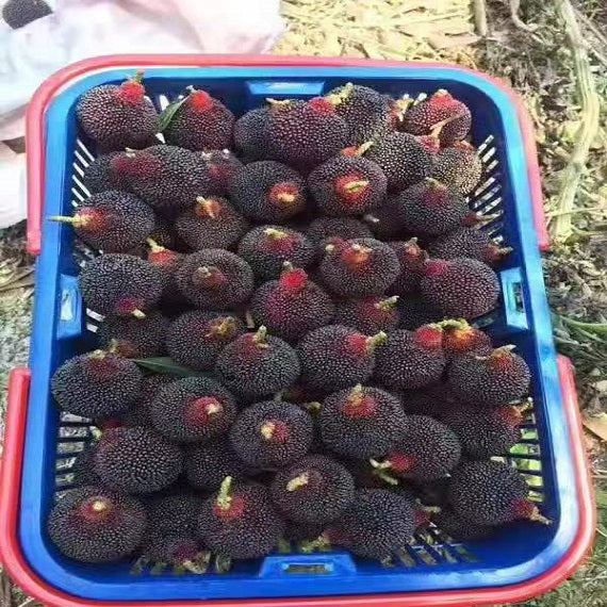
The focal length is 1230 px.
Operator: Tell me how far it is between the blue plastic basket located at [504, 328] and the basket handle slot located at [307, 564].
(a) 53.3 centimeters (b) 13.8 centimeters (c) 27.1 centimeters
Robot: (b) 13.8 centimeters
Operator: Estimate the distance that separates pixel [234, 347] and the pile of fruit located at [286, 330]. Report lengths in centimetres.
Robot: 2.8 centimeters.
Operator: does pixel [234, 347] sit further than 90 centimeters away from the lens
(a) No (b) Yes
Robot: (a) No
Operator: For this image, determine the depth of the basket handle slot located at [307, 564].
(a) 47.7 centimeters (b) 89.4 centimeters (c) 167.6 centimeters (d) 25.5 centimeters
Robot: (a) 47.7 centimeters
Operator: How much distance separates the camera from the blue plastic basket?
(a) 109.0 centimeters (b) 76.4 centimeters (c) 53.5 centimeters
Robot: (c) 53.5 centimeters
Operator: Guess how far the pile of fruit is from the lens.
(a) 50.2 centimeters (b) 14.4 centimeters (c) 26.9 centimeters (d) 93.5 centimeters
Robot: (a) 50.2 centimeters
Operator: Range to the red plastic handle located at [230, 59]?
(a) 96.4 centimeters (b) 33.5 centimeters (c) 56.9 centimeters (d) 19.8 centimeters
Robot: (c) 56.9 centimeters
Operator: How long would a straight line from the red plastic handle located at [230, 59] to pixel [293, 264] be?
(a) 11.7 centimeters (b) 40.7 centimeters (c) 21.8 centimeters (d) 6.2 centimeters
Robot: (a) 11.7 centimeters
